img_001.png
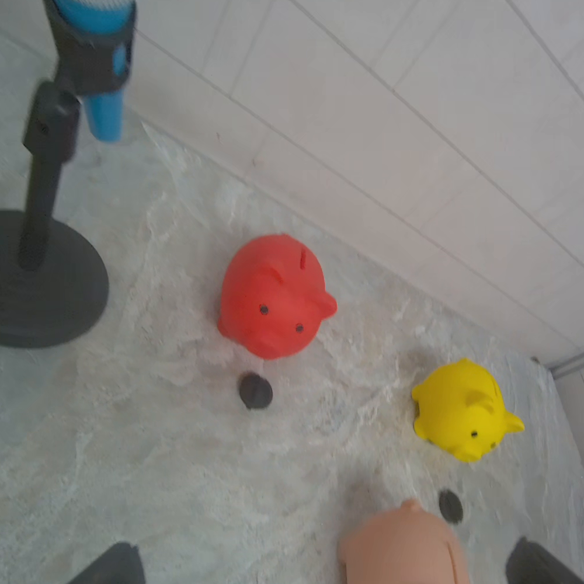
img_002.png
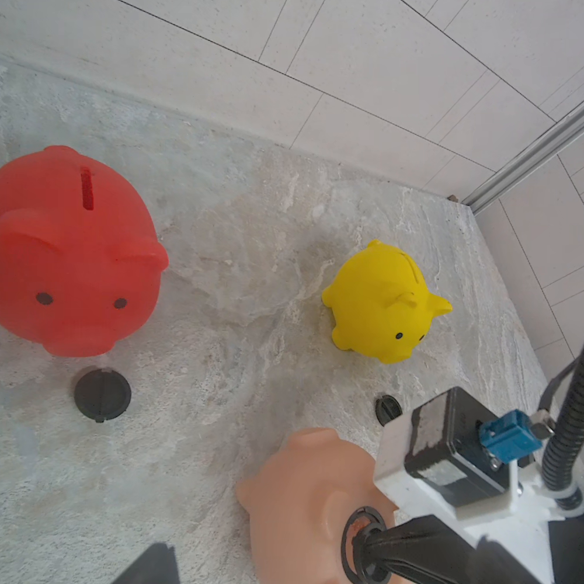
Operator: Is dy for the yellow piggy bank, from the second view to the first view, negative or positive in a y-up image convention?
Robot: negative
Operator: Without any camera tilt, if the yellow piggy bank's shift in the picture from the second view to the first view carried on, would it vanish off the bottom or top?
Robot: bottom
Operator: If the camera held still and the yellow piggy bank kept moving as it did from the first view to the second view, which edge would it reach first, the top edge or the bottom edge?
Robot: the top edge
